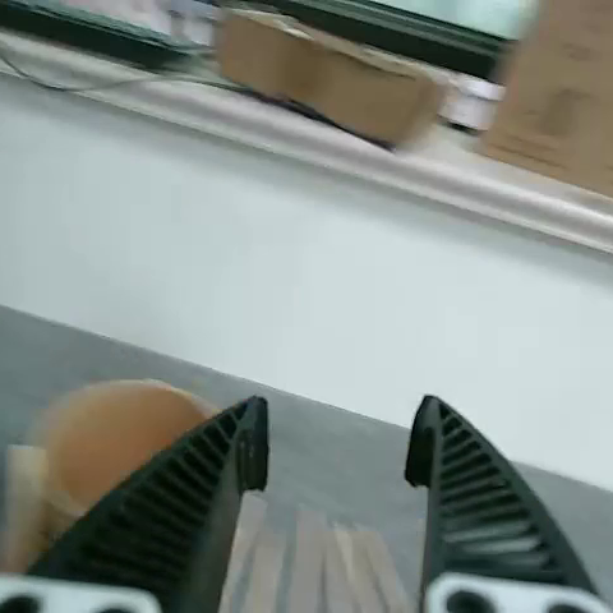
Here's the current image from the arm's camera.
How wide is the cardboard box located at (379, 96) from the gripper's point of view in cm?
Answer:
5.6 cm
Before I go further, how long is the cardboard box located at (379, 96) in cm?
Answer:
17.5 cm
